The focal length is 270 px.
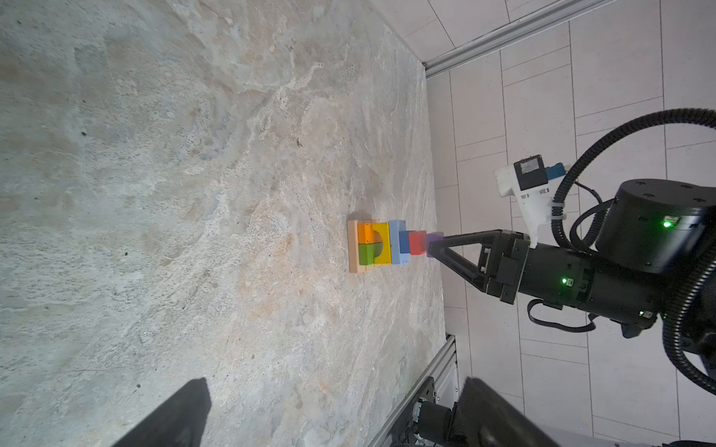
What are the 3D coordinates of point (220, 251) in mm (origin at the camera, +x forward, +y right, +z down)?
(243, -130, 25)

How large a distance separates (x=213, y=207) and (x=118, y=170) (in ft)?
0.24

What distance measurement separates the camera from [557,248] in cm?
30.8

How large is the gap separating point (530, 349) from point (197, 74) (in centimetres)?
88.5

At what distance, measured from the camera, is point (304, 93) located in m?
0.36

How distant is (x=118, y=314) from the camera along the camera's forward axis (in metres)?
0.18

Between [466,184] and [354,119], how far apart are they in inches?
18.36

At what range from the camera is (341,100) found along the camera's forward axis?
0.43 m

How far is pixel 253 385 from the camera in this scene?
0.26 m

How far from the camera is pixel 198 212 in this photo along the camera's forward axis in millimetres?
229

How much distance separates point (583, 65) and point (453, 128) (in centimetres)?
28.5

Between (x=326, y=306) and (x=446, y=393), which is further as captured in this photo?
(x=446, y=393)

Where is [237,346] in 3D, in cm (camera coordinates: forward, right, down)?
(24.9, -11.8, 11.1)

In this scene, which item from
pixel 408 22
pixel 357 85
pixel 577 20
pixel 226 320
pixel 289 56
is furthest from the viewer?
pixel 577 20

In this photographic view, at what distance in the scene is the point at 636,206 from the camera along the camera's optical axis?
24.5 centimetres

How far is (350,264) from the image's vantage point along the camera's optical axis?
41.2cm

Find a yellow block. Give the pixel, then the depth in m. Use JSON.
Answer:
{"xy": [385, 253], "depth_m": 0.406}
